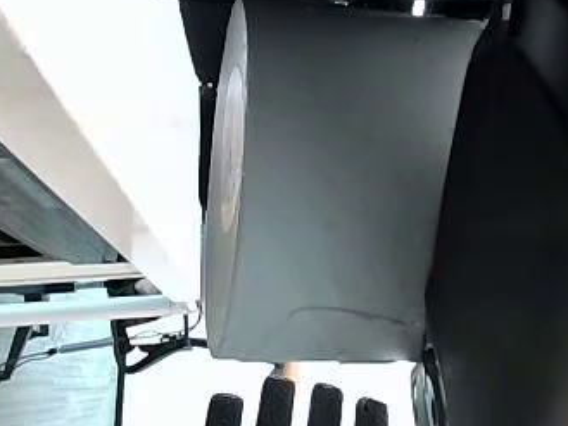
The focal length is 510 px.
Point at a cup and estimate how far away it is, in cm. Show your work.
Pixel: (340, 173)
Endpoints: (311, 362), (356, 9)
Apparent span = √((356 - 311)² + (362 - 9)²) = 356 px
Real span ≈ 5.4 cm
Distance = focal length · real span / apparent span = 510 · 5.4 / 356 = 7.7 cm
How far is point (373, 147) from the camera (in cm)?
7.4
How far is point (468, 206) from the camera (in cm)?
6.2
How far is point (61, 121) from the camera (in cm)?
21.6
